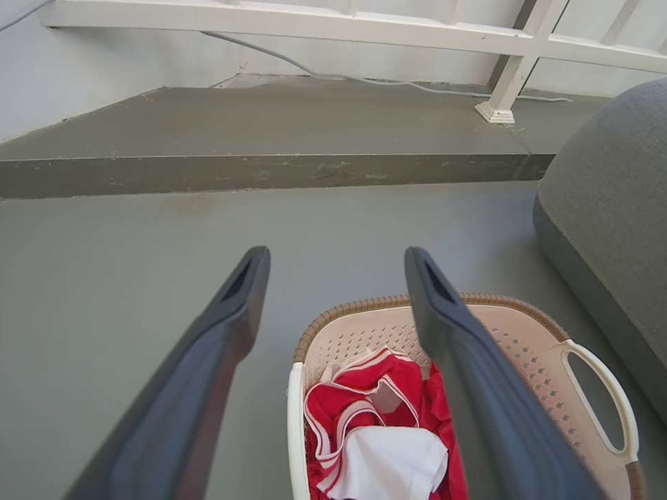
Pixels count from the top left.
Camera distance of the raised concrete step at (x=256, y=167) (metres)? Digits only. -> 0.579
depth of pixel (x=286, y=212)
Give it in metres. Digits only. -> 0.587
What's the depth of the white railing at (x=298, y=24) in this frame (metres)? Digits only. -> 0.537
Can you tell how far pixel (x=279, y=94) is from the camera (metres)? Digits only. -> 0.720
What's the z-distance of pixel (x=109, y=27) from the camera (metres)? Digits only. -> 0.480
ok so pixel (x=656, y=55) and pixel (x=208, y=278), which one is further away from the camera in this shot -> pixel (x=656, y=55)
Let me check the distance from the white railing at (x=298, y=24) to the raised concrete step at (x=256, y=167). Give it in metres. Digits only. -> 0.242
